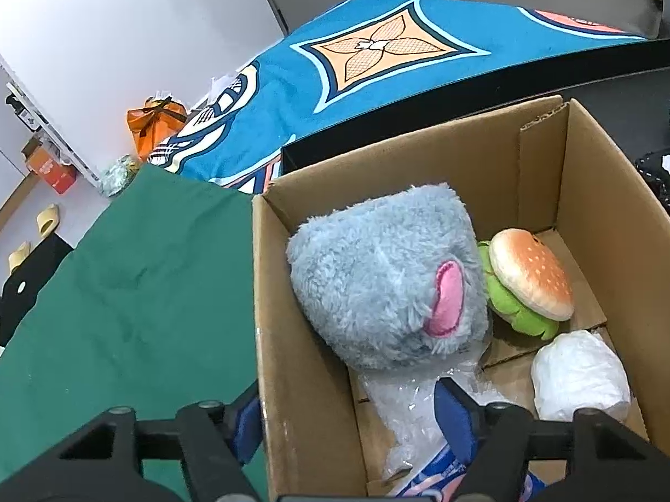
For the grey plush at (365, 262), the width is 0.071 m.
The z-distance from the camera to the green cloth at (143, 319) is 0.311 m.
